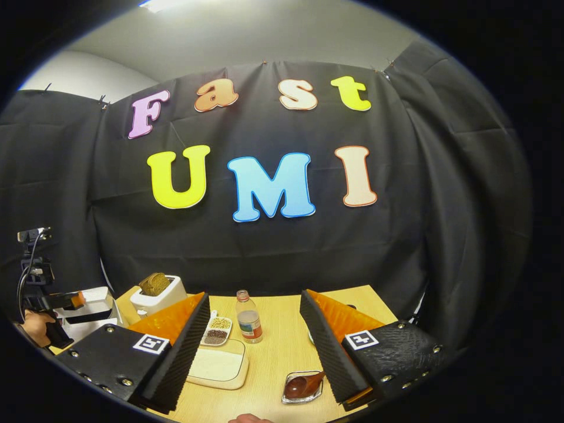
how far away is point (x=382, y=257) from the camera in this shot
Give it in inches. 30.9
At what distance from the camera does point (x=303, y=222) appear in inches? 31.0
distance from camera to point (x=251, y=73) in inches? 29.4
